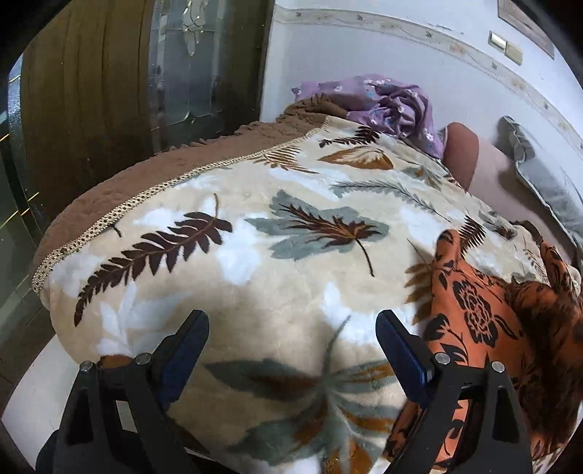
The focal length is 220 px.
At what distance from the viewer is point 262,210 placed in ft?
0.825

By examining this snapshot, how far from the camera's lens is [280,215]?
0.251 meters

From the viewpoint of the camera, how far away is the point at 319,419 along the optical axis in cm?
11.2

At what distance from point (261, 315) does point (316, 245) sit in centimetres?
8.8

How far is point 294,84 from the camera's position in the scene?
34.04 inches

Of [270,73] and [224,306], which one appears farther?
[270,73]

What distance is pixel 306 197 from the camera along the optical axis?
0.295m

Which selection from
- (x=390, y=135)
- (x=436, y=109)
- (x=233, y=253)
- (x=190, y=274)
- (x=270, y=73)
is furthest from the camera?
(x=270, y=73)

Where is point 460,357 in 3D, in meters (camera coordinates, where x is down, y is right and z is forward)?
(0.083, 0.132, 0.122)

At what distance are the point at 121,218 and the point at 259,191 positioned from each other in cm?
18.1

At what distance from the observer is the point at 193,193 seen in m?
0.255

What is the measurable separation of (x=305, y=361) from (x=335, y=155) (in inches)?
16.38

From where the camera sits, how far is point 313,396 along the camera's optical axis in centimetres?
12.3

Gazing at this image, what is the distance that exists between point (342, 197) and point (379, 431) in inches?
11.51

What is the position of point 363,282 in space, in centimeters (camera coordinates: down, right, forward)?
(2.9, 6.7, 19.7)

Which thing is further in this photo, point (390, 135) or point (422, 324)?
point (390, 135)

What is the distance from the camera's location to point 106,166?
1.544 feet

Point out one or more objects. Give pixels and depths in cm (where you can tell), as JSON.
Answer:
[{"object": "brownish-pink bolster", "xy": [470, 160], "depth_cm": 47.4}, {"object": "grey pillow", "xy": [543, 182]}, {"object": "white wall", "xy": [364, 47]}]
